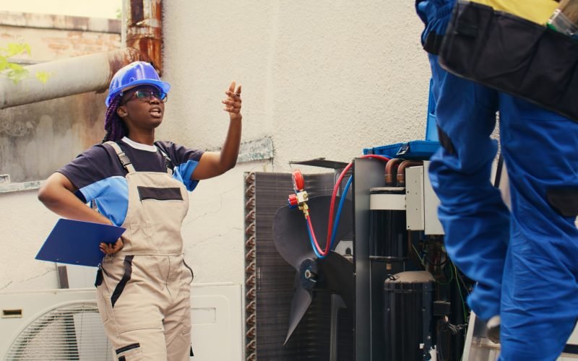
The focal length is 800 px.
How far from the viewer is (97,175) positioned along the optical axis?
335 cm

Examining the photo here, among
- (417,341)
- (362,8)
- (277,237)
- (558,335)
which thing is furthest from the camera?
(362,8)

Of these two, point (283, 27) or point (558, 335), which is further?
point (283, 27)

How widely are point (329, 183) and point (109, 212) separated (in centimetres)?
114

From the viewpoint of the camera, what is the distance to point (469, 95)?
2.06 m

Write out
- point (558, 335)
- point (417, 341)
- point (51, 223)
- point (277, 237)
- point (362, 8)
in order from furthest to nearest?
point (51, 223) → point (362, 8) → point (277, 237) → point (417, 341) → point (558, 335)

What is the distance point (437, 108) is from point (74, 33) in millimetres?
7900

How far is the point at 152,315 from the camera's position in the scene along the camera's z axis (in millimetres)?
3152

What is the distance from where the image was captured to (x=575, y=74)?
1.96 m

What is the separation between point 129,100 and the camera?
141 inches

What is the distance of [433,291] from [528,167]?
4.11ft

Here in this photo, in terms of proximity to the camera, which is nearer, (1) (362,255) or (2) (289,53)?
(1) (362,255)

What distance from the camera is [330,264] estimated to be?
3512 millimetres

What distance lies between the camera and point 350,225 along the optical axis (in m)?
3.69

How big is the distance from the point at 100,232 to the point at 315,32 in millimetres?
2552

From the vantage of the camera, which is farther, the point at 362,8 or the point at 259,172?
the point at 362,8

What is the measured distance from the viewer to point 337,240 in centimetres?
371

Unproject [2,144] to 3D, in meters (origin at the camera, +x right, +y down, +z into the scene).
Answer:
(-2.82, -0.35, 7.84)

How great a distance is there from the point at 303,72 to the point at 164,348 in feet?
8.67

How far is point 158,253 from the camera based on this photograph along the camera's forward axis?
3.26 m

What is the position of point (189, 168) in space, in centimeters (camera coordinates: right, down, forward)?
(-47, -6, 373)

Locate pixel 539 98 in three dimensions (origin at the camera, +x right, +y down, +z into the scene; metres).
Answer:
(0.61, -0.20, 1.93)

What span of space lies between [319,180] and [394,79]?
33.7 inches
